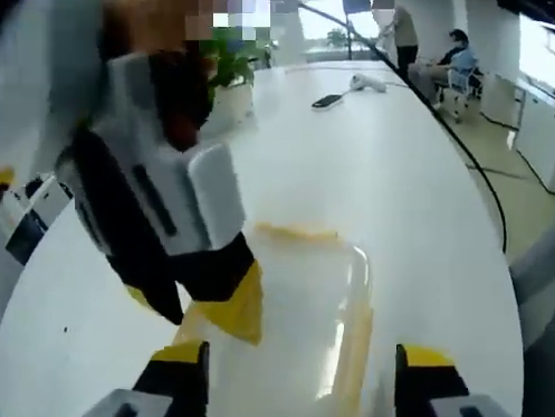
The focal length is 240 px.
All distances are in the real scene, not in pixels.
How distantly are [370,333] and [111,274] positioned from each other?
36.6 centimetres

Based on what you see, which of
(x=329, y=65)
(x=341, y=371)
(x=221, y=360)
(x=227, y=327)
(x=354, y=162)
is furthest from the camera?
(x=329, y=65)

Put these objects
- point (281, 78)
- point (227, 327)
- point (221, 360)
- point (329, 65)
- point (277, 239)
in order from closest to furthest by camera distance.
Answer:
point (227, 327)
point (221, 360)
point (277, 239)
point (281, 78)
point (329, 65)

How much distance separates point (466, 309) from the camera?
153 mm

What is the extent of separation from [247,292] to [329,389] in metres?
0.127

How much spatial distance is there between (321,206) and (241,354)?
0.198 metres

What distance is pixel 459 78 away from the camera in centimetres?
184.5

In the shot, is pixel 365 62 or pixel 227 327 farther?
pixel 365 62

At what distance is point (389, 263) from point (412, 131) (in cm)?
34.4

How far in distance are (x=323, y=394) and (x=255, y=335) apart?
0.326ft

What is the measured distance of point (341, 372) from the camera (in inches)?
5.85

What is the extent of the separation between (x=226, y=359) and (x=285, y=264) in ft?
0.375

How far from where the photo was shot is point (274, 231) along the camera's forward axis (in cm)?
28.1

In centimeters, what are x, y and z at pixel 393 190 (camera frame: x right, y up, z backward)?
(15.6, 2.7, -29.3)

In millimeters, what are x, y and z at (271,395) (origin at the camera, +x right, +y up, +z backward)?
(-9, -147, -146)

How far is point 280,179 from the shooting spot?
359 mm

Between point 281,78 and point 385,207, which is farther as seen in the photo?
point 281,78

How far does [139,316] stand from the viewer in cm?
22.8

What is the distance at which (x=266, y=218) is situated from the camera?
30.1cm

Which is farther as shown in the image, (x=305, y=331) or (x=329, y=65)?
(x=329, y=65)

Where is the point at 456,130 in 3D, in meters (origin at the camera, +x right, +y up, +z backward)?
(2.056, 1.011, -2.096)

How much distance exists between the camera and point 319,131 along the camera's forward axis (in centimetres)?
46.8

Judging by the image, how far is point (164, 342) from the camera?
0.198 meters
